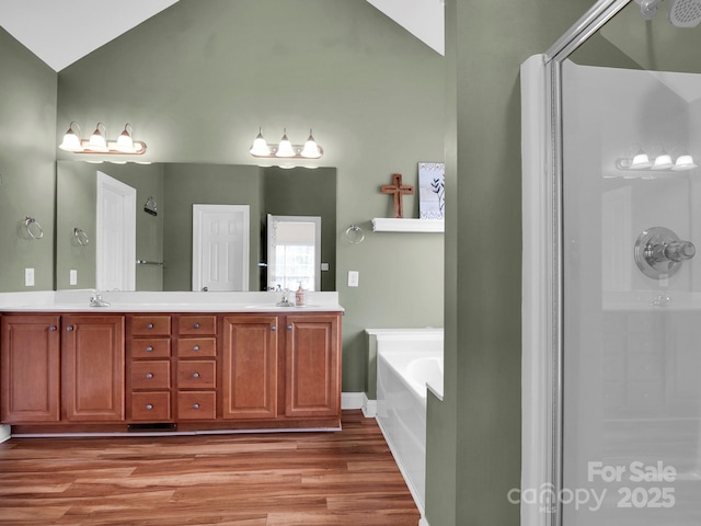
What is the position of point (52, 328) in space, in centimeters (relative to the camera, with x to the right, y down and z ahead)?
(-191, 42, 287)

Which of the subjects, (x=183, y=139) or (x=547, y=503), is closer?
(x=547, y=503)

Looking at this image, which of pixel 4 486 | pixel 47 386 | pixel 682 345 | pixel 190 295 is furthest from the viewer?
pixel 190 295

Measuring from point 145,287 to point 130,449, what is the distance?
1.18 m

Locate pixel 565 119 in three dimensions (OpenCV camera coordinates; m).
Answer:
(0.66, -0.44, 1.38)

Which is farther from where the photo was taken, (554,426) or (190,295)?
(190,295)

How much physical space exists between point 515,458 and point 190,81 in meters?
3.38

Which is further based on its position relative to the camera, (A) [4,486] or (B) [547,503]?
(A) [4,486]

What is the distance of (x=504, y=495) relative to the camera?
146 centimetres

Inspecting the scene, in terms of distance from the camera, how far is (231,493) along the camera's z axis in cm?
218

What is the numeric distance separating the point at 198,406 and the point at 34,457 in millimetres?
929

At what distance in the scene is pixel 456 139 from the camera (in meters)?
1.45

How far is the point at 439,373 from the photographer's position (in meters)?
3.16

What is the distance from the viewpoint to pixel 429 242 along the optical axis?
11.8ft

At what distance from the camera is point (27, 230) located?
10.2 feet

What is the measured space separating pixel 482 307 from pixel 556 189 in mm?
434

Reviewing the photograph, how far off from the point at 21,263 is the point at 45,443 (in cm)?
120

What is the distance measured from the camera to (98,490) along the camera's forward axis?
2219 millimetres

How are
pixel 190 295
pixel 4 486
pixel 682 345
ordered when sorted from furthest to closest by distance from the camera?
1. pixel 190 295
2. pixel 4 486
3. pixel 682 345

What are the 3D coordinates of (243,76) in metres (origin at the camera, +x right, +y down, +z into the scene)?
(-0.84, -1.46, 3.51)

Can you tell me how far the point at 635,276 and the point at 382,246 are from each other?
7.64ft

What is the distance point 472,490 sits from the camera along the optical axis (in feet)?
4.75

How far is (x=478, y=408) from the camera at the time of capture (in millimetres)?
1458
